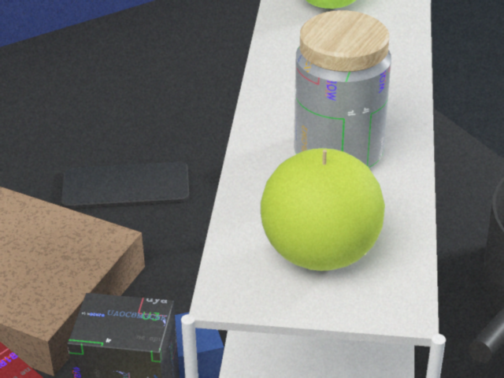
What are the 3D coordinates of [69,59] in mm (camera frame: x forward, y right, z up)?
(1603, -273, 194)

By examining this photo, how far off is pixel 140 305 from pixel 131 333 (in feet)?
0.114

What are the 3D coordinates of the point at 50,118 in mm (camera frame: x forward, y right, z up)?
(1482, -279, 98)

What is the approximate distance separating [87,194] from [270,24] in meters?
0.454

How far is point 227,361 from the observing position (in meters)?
0.886

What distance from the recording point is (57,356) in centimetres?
110.8

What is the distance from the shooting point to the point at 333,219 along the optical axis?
666mm

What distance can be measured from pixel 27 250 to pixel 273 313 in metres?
0.567

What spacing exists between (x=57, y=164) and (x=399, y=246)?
75.8cm

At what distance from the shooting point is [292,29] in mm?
964

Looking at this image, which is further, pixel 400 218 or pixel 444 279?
pixel 444 279

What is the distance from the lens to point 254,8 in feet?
5.643

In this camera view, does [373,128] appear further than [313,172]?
Yes

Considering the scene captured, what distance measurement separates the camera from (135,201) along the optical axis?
1.327 meters

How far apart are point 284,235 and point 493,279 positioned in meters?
0.545

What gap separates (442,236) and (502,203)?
0.336 feet

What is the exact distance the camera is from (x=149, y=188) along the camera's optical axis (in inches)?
52.94

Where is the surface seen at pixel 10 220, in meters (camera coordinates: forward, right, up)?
(1.228, -0.277, -0.036)

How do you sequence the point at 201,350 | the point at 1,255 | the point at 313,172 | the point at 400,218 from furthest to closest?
1. the point at 1,255
2. the point at 201,350
3. the point at 400,218
4. the point at 313,172

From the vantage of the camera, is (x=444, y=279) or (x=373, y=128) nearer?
(x=373, y=128)

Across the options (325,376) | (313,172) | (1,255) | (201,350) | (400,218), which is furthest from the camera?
(1,255)

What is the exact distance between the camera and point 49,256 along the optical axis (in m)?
1.179

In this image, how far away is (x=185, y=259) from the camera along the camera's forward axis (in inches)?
49.33
